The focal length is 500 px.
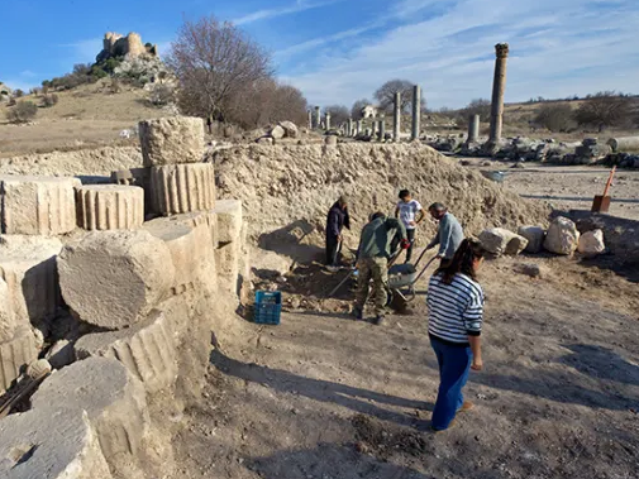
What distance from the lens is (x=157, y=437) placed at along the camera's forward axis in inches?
127

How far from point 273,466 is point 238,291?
316 centimetres

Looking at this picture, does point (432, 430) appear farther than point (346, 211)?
No

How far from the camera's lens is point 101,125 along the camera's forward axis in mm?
20793

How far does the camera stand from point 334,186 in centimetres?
966

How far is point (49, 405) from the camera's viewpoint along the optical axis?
8.57 ft

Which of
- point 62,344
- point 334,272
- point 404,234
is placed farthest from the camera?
point 334,272

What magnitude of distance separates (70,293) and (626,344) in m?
5.61

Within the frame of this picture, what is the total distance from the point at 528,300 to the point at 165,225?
495cm

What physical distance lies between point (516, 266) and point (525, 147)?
53.2ft

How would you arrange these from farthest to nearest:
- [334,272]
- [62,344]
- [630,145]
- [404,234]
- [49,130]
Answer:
1. [630,145]
2. [49,130]
3. [334,272]
4. [404,234]
5. [62,344]

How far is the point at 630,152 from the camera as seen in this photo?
71.7 ft

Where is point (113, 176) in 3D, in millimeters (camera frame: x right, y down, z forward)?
(-2525, -778, 5810)

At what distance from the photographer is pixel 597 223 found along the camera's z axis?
988 centimetres

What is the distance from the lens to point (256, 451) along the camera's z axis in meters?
3.48

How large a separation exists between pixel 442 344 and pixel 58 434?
8.82ft

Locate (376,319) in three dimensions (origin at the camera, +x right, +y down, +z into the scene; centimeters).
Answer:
(67, 99, 623)

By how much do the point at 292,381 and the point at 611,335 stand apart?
12.2ft

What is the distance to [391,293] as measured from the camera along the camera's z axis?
21.6 feet

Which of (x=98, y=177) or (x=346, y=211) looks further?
(x=346, y=211)

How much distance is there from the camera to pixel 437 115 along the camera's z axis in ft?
205

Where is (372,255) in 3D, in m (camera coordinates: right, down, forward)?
(0.62, 0.21, 6.16)

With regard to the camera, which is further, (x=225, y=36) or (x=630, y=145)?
(x=630, y=145)
